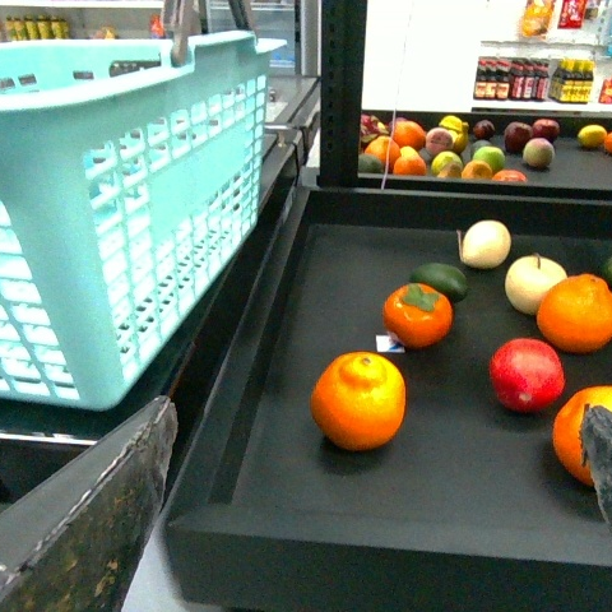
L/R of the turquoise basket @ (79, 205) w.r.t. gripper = left
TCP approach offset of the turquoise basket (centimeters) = 15
